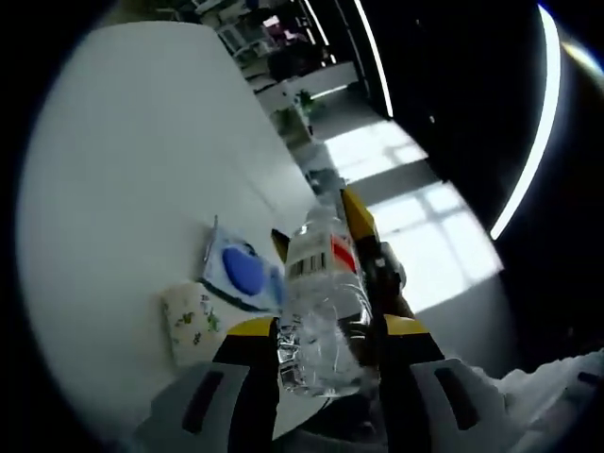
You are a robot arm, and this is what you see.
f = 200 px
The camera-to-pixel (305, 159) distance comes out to 3.24 metres.
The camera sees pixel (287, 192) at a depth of 0.80 metres.
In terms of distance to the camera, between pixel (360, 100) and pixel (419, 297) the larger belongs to pixel (360, 100).
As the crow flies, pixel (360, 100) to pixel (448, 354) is 6.17 metres.
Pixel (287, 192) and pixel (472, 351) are 2.82 metres apart.
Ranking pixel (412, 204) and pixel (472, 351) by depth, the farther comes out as pixel (412, 204).
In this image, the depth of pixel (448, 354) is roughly 1.79 metres.
